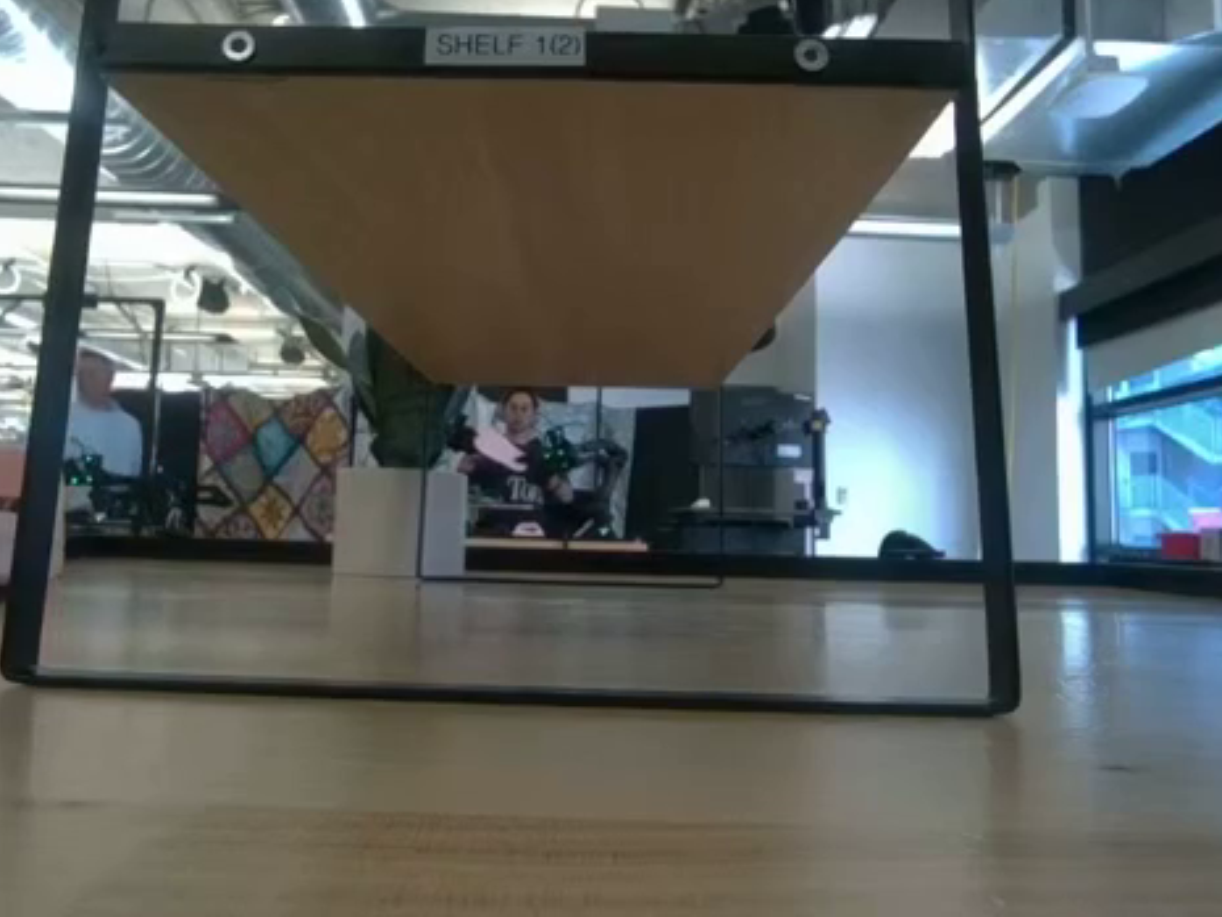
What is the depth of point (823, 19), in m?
0.497
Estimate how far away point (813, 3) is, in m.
0.489
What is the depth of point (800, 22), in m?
0.498
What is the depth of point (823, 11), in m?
0.493
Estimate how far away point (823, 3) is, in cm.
48.9
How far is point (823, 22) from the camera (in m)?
0.498
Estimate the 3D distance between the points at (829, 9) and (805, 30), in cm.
1.7
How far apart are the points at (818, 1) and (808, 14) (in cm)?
0.9
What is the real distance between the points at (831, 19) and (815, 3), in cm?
1.5
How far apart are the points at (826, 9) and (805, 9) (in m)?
0.012
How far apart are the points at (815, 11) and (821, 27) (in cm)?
1.1
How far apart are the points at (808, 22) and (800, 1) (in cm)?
1.5
